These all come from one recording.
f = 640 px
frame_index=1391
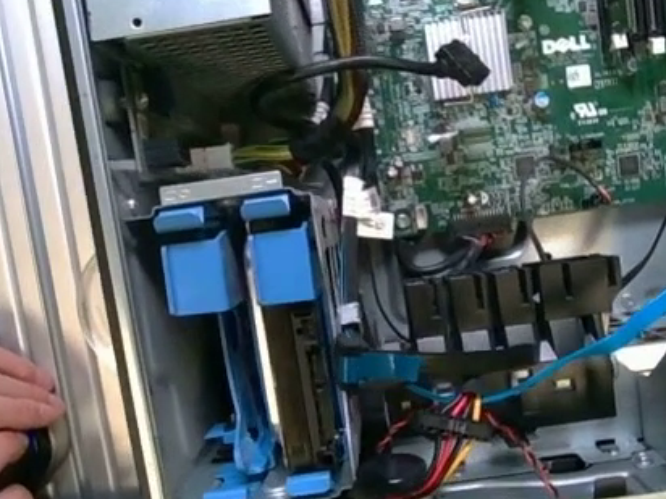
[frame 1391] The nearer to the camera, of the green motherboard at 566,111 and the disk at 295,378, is the disk.
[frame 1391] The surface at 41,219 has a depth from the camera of 16.1in.
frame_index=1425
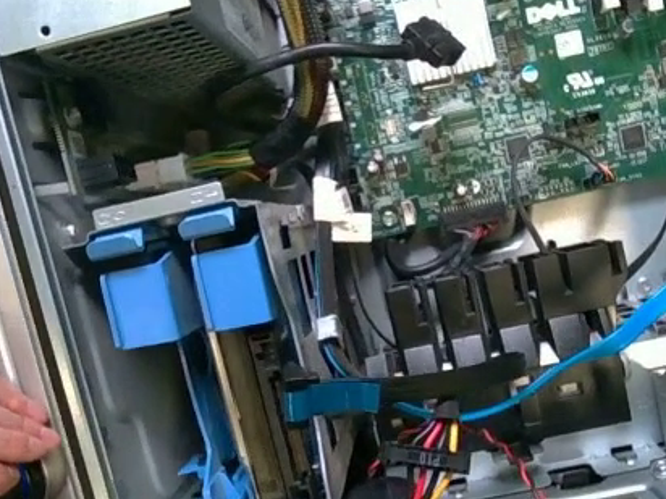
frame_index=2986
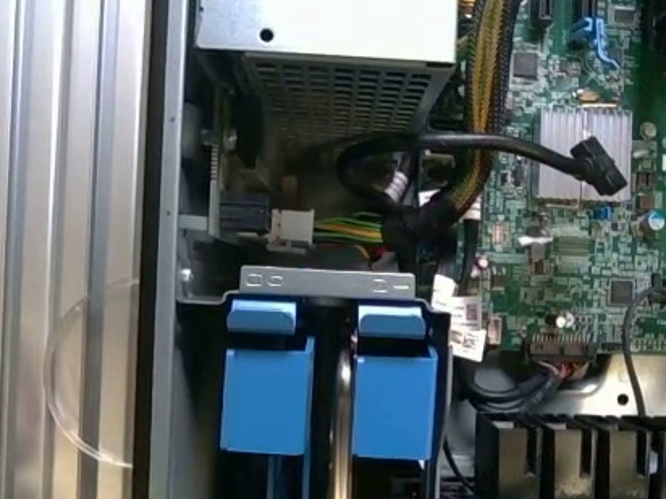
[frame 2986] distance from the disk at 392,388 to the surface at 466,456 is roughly 6.4in
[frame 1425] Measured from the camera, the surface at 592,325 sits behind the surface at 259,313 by 1.9in.
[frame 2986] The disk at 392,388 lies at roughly 6.3in from the camera.
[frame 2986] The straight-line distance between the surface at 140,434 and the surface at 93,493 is 8.1in.
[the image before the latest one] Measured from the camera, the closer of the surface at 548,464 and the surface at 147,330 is the surface at 147,330.
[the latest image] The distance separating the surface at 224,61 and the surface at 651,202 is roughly 9.0in.
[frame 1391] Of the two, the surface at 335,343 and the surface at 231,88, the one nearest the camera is the surface at 335,343.
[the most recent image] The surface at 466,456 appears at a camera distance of 11.9in.
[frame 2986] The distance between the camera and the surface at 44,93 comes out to 13.0in.
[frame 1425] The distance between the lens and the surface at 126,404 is 9.2in.
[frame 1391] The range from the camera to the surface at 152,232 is 9.4in.
